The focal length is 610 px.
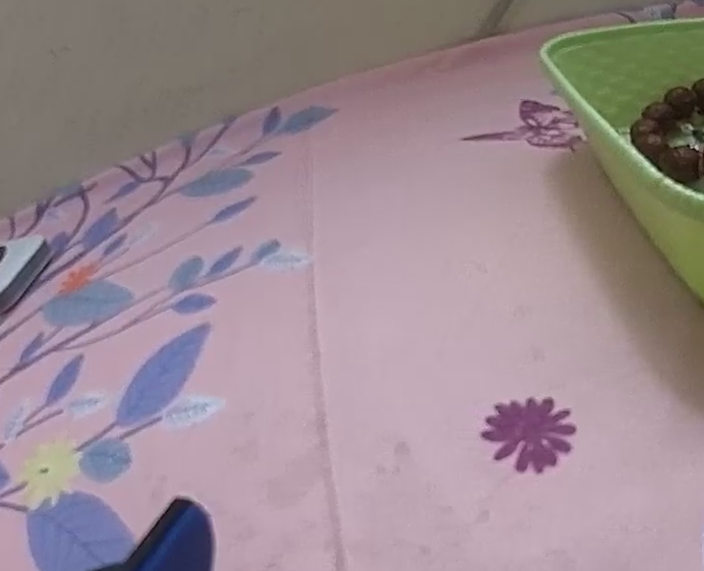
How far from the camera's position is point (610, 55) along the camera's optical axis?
0.25m

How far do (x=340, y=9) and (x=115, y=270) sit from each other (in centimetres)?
21.9

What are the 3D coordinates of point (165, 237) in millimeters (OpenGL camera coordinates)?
(-101, 27, -316)

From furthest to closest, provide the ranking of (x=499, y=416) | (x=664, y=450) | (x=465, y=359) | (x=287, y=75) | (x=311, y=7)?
(x=287, y=75), (x=311, y=7), (x=465, y=359), (x=499, y=416), (x=664, y=450)

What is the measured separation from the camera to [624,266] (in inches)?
7.83

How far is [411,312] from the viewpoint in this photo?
0.21m

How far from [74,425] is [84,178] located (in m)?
0.26

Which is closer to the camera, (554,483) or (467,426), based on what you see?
(554,483)

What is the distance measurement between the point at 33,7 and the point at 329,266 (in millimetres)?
287

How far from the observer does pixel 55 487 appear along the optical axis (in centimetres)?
19.4

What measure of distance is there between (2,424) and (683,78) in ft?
1.16

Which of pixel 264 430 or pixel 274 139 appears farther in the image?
pixel 274 139

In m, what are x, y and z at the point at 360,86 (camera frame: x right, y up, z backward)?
(0.003, 0.137, -0.403)

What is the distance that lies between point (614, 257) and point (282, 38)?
277mm

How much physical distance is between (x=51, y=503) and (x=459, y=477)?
0.15m

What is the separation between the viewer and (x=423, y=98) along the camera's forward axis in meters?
0.37

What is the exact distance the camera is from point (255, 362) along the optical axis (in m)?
0.21

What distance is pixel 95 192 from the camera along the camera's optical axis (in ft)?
1.34

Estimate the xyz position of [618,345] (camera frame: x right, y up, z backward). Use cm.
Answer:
(8.1, -1.8, -17.2)

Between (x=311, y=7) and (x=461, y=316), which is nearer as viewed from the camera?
(x=461, y=316)

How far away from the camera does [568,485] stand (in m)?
0.14

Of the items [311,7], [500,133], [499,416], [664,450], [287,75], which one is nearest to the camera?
[664,450]

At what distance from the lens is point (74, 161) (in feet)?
1.33
